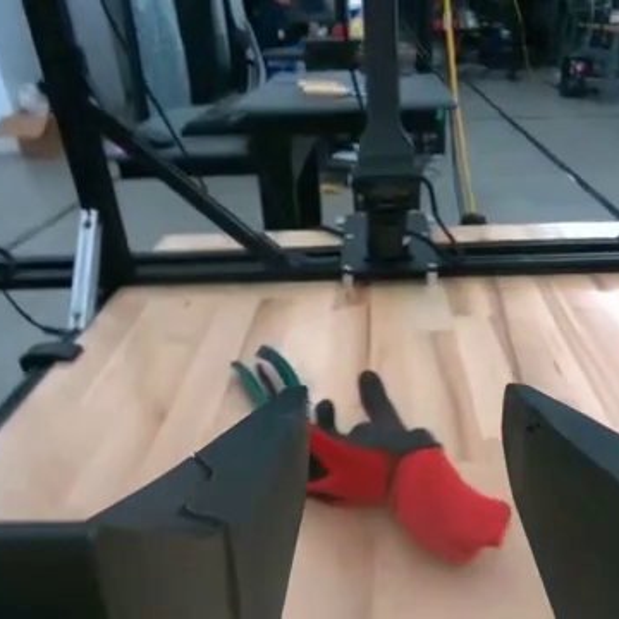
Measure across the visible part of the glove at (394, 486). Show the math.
Actual size ~ 15.2 cm
Endpoints: (317, 409), (468, 560)
Size in pixels = sqrt((468 - 317)**2 + (560 - 409)**2) = 214 px
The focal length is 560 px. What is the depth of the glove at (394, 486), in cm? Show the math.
Distance from the camera = focal length * actual size / size in pixels = 560 * 15.2 / 214 = 39.8 cm
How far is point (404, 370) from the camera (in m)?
0.549
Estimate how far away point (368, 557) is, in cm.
36.7
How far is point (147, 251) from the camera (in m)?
0.786
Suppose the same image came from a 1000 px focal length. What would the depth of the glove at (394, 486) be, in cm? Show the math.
Distance from the camera = focal length * actual size / size in pixels = 1000 * 15.2 / 214 = 71.0 cm
